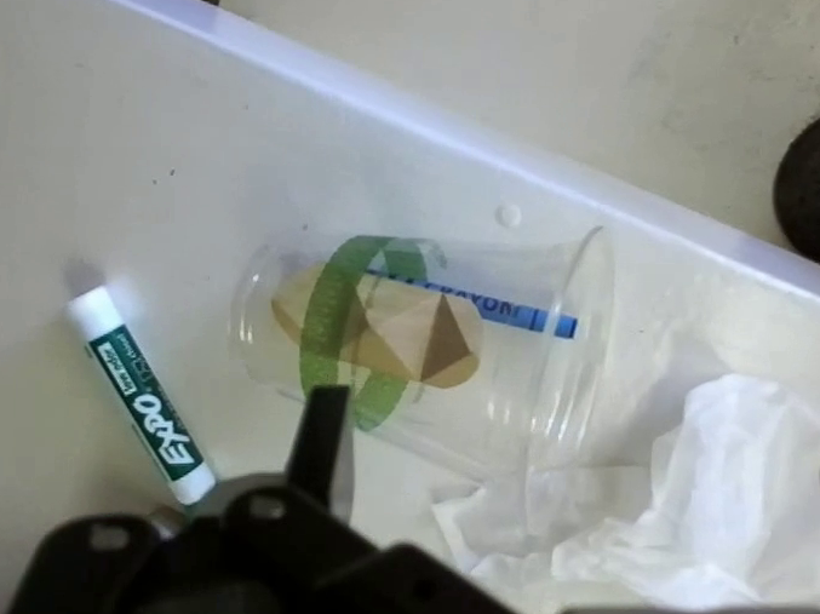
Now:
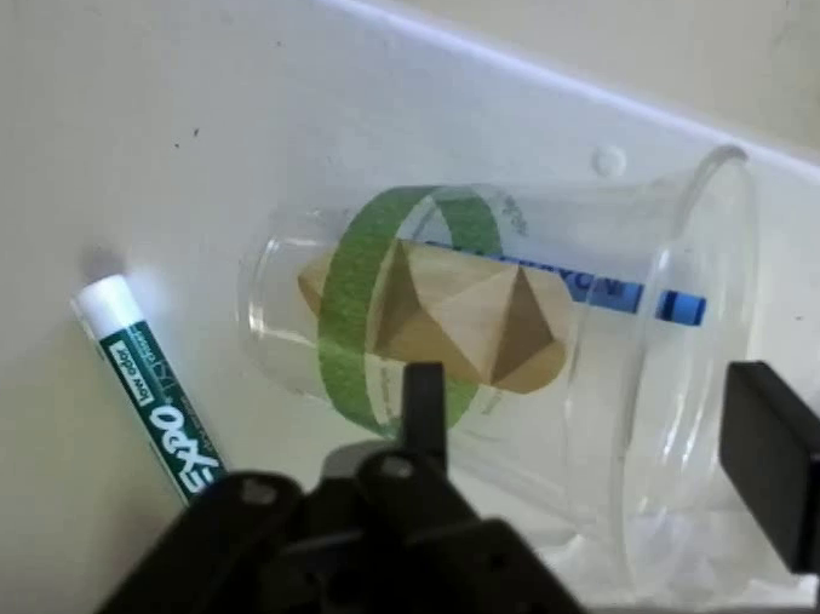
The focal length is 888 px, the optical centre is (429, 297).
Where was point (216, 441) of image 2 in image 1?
[187, 422]
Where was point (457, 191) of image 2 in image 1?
[402, 244]
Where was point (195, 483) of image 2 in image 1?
[170, 458]
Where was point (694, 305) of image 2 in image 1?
[569, 323]
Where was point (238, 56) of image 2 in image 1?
[211, 115]
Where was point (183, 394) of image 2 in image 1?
[158, 384]
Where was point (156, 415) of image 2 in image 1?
[139, 402]
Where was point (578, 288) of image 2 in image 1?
[485, 310]
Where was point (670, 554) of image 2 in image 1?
[551, 502]
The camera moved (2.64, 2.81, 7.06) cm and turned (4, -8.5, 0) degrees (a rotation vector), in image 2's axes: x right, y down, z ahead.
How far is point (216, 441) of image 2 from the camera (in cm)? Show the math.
Match in image 1: (187, 422)
Lens distortion: small
Without the rotation = (187, 422) rotated by (-4, 8.5, 0) degrees = (322, 482)
Shift in x = 322 − 216 = 106 px
Pixels from centre = 322 − 429 = -107 px
Depth = (focal length × move right − pixels from centre × move ahead) / shift = (888 × 2.64 − (-107) × 7.06) / 106 = (2344.32 − (-755.42)) / 106 = 3099.74 / 106 = 29.2 cm
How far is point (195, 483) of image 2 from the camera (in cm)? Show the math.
Match in image 1: (170, 458)
Lens distortion: small
Without the rotation = (170, 458) rotated by (-4, 8.5, 0) degrees = (305, 517)
Shift in x = 305 − 195 = 110 px
Pixels from centre = 305 − 429 = -124 px
Depth = (focal length × move right − pixels from centre × move ahead) / shift = (888 × 2.64 − (-124) × 7.06) / 110 = (2344.32 − (-875.44)) / 110 = 3219.76 / 110 = 29.3 cm
